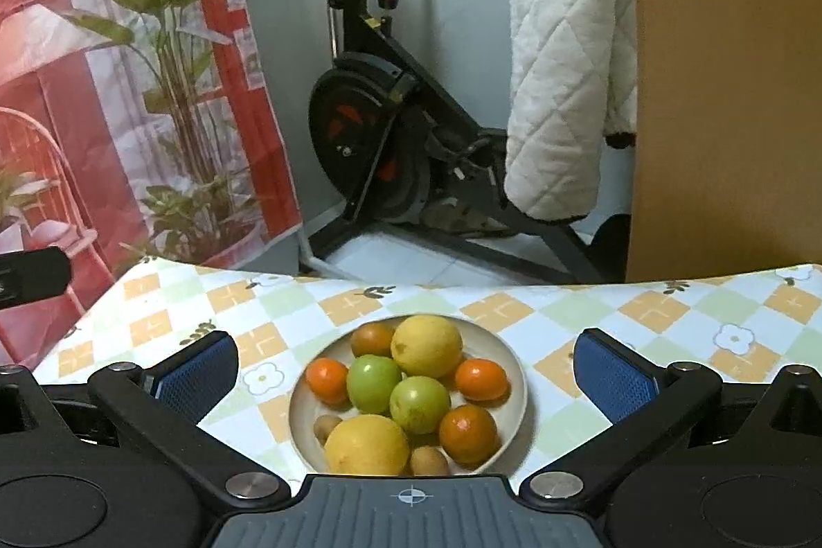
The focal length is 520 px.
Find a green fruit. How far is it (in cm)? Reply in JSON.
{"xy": [373, 377], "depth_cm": 39.5}
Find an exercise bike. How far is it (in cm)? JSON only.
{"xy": [392, 139], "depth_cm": 132.5}
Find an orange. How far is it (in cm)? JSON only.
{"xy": [469, 433], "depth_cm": 34.0}
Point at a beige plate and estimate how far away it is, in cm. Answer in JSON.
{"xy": [481, 342], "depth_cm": 44.6}
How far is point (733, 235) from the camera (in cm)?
53.4
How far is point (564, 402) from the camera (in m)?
0.392
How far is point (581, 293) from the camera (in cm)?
50.8
